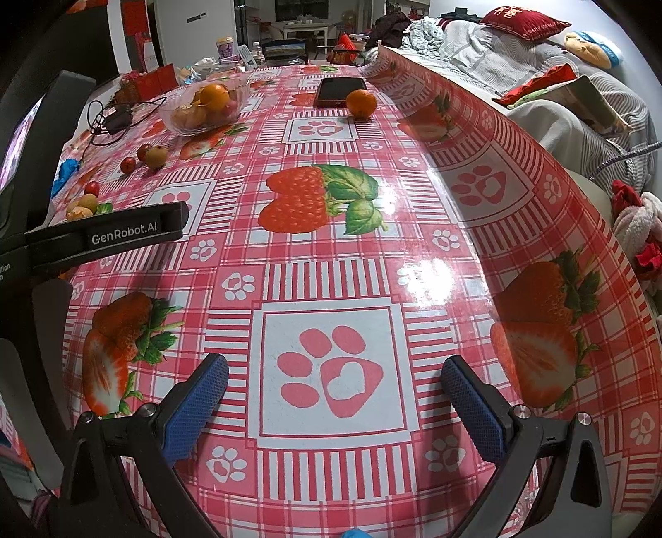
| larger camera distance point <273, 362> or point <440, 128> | point <440, 128> |
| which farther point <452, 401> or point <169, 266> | point <169, 266> |
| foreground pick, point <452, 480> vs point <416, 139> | point <452, 480> |
